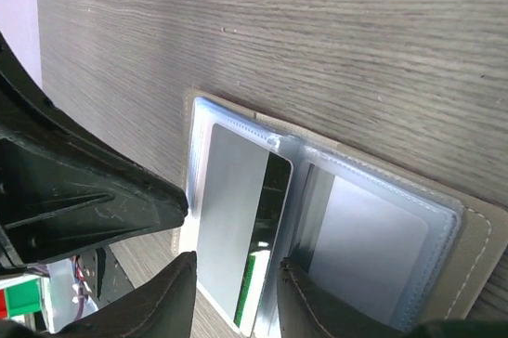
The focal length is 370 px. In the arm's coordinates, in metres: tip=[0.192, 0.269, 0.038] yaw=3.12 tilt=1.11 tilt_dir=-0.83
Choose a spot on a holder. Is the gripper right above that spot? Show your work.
Holder: pixel (477, 240)
Spot straight below the gripper: (259, 257)
Offset right in the picture ≈ 0.080 m
Offset up in the picture ≈ 0.022 m
Picture right, in the arm's axes = (cos(yaw), sin(yaw)) = (cos(3.12), sin(3.12)) = (-1.000, 0.022)
Picture up, in the arm's axes = (-sin(yaw), cos(yaw)) = (-0.022, -1.000)
Move = offset right × picture right + offset up × picture up = 0.080 × (-1.000, 0.022) + 0.022 × (-0.022, -1.000) = (-0.080, -0.020) m
Target = tip + move = (0.192, 0.269) + (-0.080, -0.020) = (0.112, 0.249) m
Length of the move = √((-0.080)² + (-0.020)²) = 0.082 m
Lined up (within 0.02 m)? 0.082 ≥ 0.02, so no
